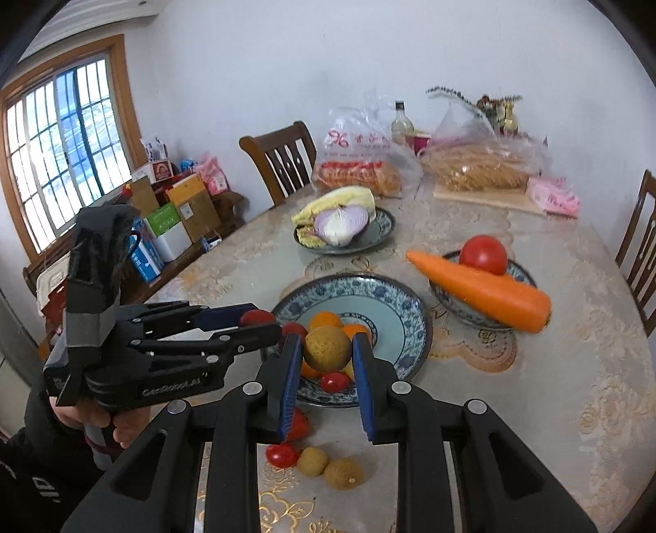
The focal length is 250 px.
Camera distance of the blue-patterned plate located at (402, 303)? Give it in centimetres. 27.2 centimetres
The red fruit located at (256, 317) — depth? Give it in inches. 7.7 inches
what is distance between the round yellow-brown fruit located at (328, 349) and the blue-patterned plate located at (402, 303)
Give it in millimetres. 182 millimetres
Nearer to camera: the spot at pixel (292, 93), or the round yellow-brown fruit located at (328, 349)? the round yellow-brown fruit located at (328, 349)
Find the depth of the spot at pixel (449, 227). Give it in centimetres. 40.9 centimetres
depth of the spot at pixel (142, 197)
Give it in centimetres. 131.2 centimetres
